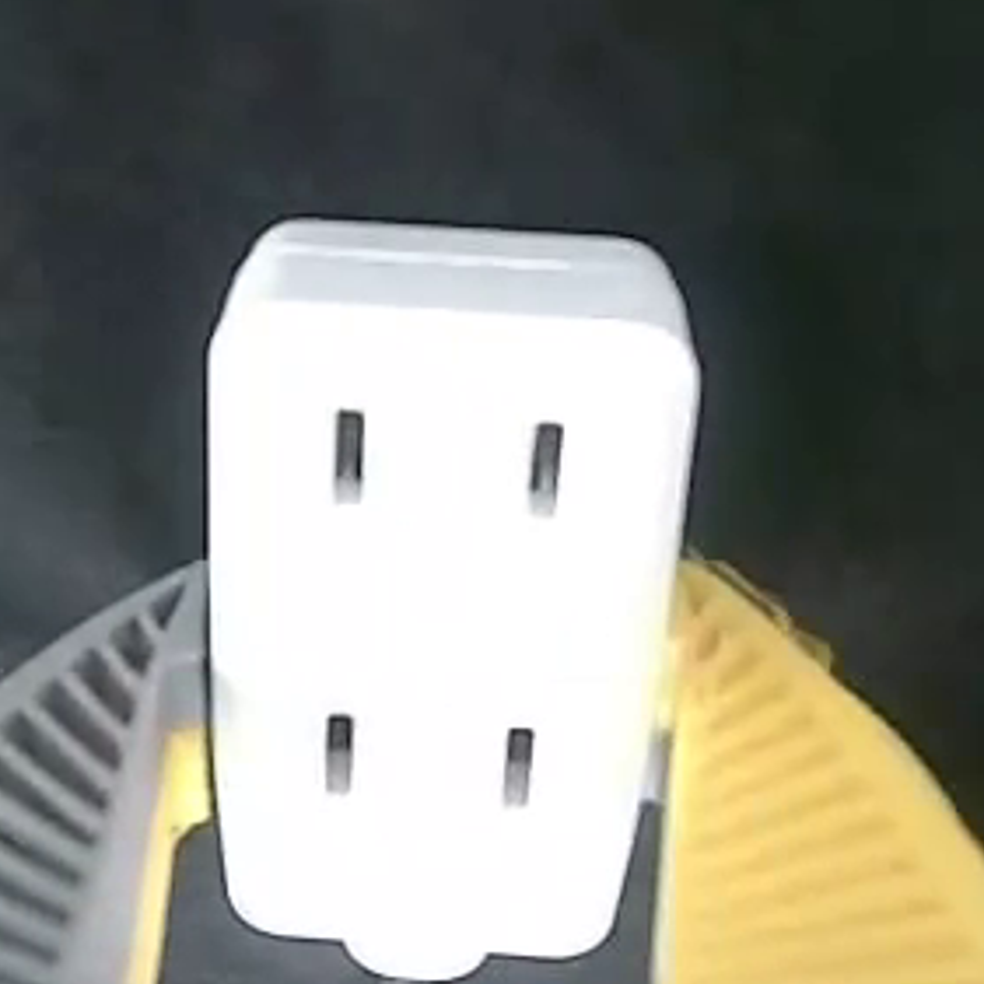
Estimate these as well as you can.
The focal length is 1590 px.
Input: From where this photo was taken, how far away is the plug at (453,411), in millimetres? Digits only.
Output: 99
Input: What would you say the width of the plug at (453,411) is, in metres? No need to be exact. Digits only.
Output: 0.03
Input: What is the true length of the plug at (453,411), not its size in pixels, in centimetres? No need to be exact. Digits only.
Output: 5
